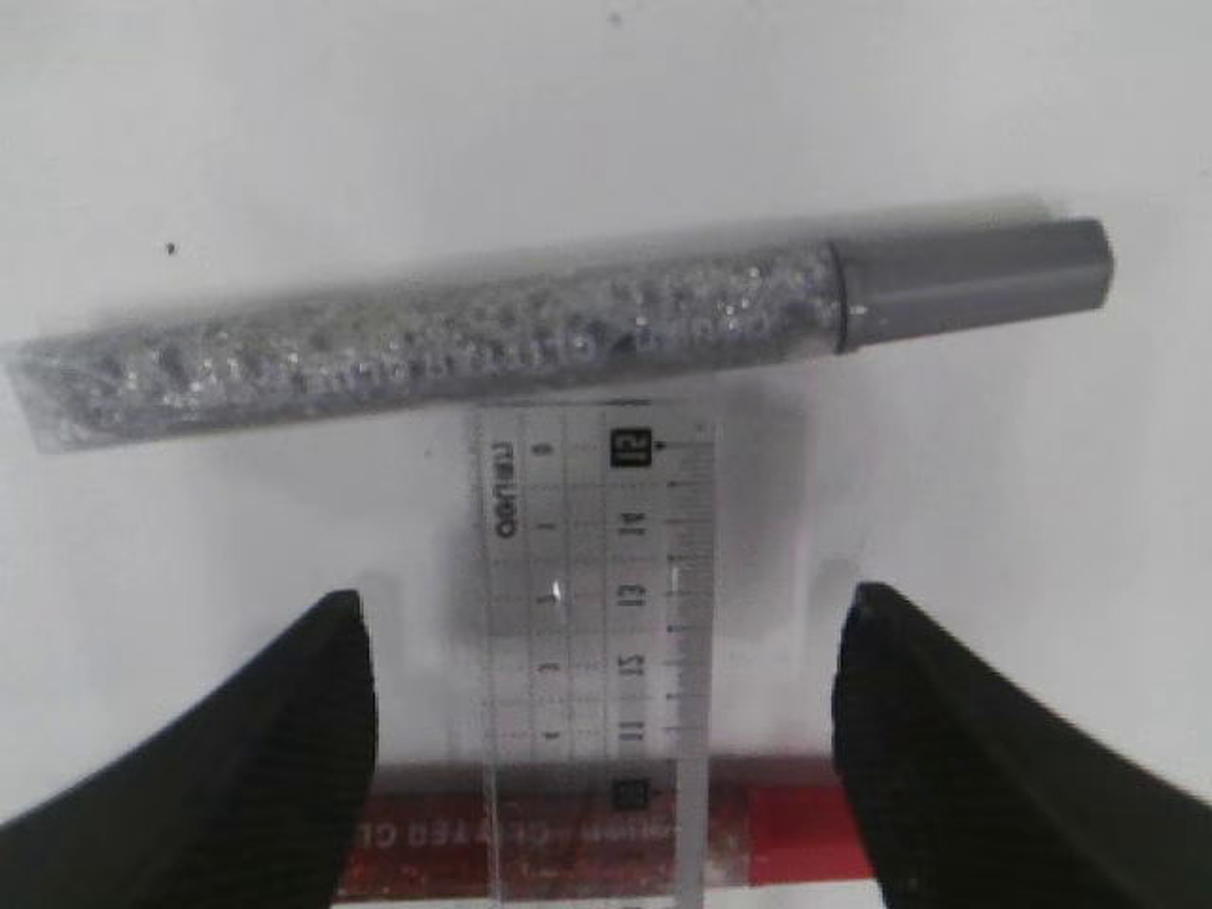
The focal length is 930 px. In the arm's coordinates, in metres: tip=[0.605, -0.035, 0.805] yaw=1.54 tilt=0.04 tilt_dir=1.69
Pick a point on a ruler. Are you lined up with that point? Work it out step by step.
Ruler: at (597, 570)
Going straight down, the gripper lands at: (601, 614)
Offset right in the picture ≈ -0.001 m
Offset up in the picture ≈ 0.008 m
Picture right, in the arm's axes = (cos(yaw), sin(yaw)) = (cos(1.54), sin(1.54)) = (0.031, 1.000)
Picture up, in the arm's axes = (-sin(yaw), cos(yaw)) = (-1.000, 0.031)
Move = offset right · picture right + offset up · picture up = -0.001 · (0.031, 1.000) + 0.008 · (-1.000, 0.031) = (-0.008, -0.001) m
Target = tip + move = (0.605, -0.035) + (-0.008, -0.001) = (0.597, -0.036) m
Length of the move = √((-0.008)² + (-0.001)²) = 0.008 m
Lined up (within 0.02 m)? 0.008 < 0.02, so yes
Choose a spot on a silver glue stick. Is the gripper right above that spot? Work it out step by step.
Silver glue stick: at (476, 341)
Going straight down, the gripper lands at: (601, 614)
Offset right in the picture ≈ -0.015 m
Offset up in the picture ≈ 0.038 m
Picture right, in the arm's axes = (cos(yaw), sin(yaw)) = (cos(1.54), sin(1.54)) = (0.031, 1.000)
Picture up, in the arm's axes = (-sin(yaw), cos(yaw)) = (-1.000, 0.031)
Move = offset right · picture right + offset up · picture up = -0.015 · (0.031, 1.000) + 0.038 · (-1.000, 0.031) = (-0.038, -0.014) m
Target = tip + move = (0.605, -0.035) + (-0.038, -0.014) = (0.567, -0.049) m
Length of the move = √((-0.038)² + (-0.014)²) = 0.040 m
Lined up (within 0.02 m)? 0.040 ≥ 0.02, so no
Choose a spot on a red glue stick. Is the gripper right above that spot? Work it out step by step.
Red glue stick: at (570, 841)
Going straight down, the gripper lands at: (601, 614)
Offset right in the picture ≈ -0.005 m
Offset up in the picture ≈ -0.035 m
Picture right, in the arm's axes = (cos(yaw), sin(yaw)) = (cos(1.54), sin(1.54)) = (0.031, 1.000)
Picture up, in the arm's axes = (-sin(yaw), cos(yaw)) = (-1.000, 0.031)
Move = offset right · picture right + offset up · picture up = -0.005 · (0.031, 1.000) + (-0.035) · (-1.000, 0.031) = (0.035, -0.006) m
Target = tip + move = (0.605, -0.035) + (0.035, -0.006) = (0.640, -0.041) m
Length of the move = √(0.035² + (-0.006)²) = 0.036 m
Lined up (within 0.02 m)? 0.036 ≥ 0.02, so no
